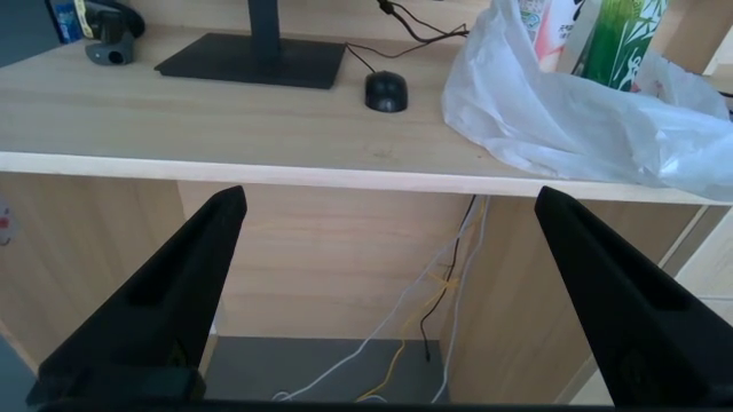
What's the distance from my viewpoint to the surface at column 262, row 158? 12.6 inches.
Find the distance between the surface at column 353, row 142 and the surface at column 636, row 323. 11.9 inches.
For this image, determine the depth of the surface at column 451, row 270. 40.1 inches.
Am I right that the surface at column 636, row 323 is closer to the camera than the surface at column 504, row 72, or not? Yes.
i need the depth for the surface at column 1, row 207 17.6 inches.
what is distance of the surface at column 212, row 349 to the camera 46.7 inches.
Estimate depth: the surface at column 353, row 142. 14.2 inches.
